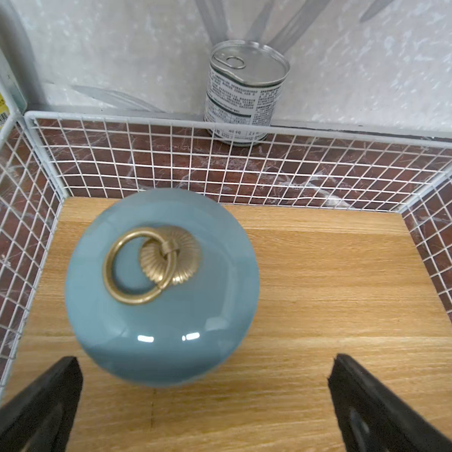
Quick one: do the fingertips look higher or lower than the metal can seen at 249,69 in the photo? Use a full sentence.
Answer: The fingertips are lower in the photo.
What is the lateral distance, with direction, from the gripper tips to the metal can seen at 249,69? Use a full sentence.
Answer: Taken left-right from the claw, the metal can seen at 249,69 is located 4.2 centimeters right.
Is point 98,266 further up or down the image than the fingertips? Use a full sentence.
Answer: In the image, point 98,266 appears further up.
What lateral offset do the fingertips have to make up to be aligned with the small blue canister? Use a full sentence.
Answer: The side offset from the fingertips to the small blue canister works out to 1.4 centimeters left.
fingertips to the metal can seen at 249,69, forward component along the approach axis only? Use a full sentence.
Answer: The axial distance from the jaws to the metal can seen at 249,69 is 20.3 centimeters.
